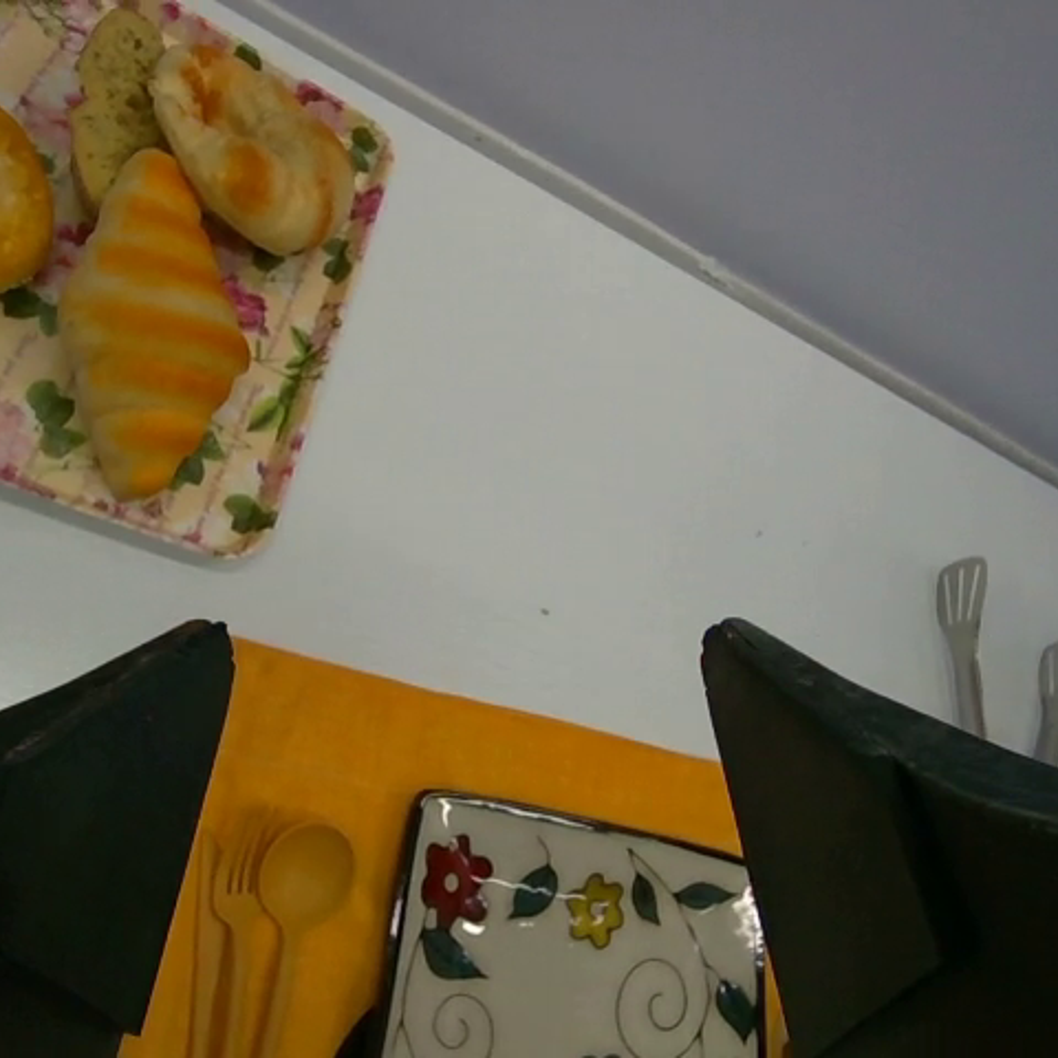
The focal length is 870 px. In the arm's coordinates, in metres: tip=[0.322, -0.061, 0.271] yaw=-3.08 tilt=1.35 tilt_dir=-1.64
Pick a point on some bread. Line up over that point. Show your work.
Bread: at (148, 329)
Spot straight below the gripper: (179, 807)
Gap right in the image ≈ -0.049 m
Gap up in the image ≈ 0.180 m
Image right, in the arm's axes = (cos(yaw), sin(yaw)) = (cos(-3.08), sin(-3.08)) = (-0.998, -0.062)
Image up, in the arm's axes = (-sin(yaw), cos(yaw)) = (0.062, -0.998)
Move = gap right · image right + gap up · image up = -0.049 · (-0.998, -0.062) + 0.180 · (0.062, -0.998) = (0.060, -0.177) m
New position = tip + move = (0.322, -0.061) + (0.060, -0.177) = (0.382, -0.238) m
Distance to move = √(0.060² + (-0.177)²) = 0.187 m
Lined up before moving (within 0.02 m)? 0.187 ≥ 0.02, so no
